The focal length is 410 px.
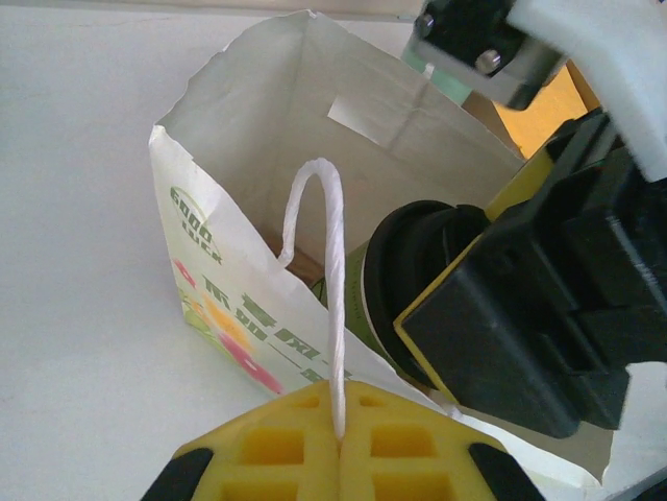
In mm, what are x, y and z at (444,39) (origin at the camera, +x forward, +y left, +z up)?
(109, -30, 57)

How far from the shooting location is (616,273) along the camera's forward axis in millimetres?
86

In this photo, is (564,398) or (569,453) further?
(569,453)

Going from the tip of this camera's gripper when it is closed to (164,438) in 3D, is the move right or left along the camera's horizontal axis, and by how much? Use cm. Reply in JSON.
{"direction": "left", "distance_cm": 14.0}

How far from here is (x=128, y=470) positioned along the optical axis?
12.46 inches

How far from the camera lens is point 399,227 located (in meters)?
0.181

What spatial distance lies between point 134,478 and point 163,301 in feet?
0.476

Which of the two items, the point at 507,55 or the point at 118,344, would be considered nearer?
the point at 507,55

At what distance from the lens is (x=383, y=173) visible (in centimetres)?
27.7

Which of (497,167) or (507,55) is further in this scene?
(497,167)

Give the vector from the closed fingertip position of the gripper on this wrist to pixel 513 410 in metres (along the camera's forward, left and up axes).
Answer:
(0.024, -0.050, -0.012)

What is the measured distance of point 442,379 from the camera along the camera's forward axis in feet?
0.437

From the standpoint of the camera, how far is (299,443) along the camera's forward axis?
0.071 meters

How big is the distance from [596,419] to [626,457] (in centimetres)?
44.8

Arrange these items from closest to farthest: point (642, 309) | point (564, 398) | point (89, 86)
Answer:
point (642, 309), point (564, 398), point (89, 86)

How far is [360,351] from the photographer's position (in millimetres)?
146

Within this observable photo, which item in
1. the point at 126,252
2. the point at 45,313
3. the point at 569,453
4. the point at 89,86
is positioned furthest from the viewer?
the point at 89,86

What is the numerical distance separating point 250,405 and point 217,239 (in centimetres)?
23.5

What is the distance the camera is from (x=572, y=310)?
96 mm

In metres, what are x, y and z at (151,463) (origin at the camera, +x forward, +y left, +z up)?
(0.322, 0.145, -0.170)

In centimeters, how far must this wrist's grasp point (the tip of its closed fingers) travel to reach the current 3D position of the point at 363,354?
5.4

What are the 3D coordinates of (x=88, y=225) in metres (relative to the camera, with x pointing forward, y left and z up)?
(0.391, 0.237, 0.023)

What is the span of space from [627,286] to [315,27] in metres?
0.201

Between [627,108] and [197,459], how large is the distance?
110 mm

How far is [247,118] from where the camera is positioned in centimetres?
24.3

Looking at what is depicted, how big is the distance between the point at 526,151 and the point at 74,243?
0.551 metres

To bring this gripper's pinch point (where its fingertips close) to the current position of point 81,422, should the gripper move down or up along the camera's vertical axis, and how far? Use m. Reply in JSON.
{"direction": "down", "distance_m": 0.102}
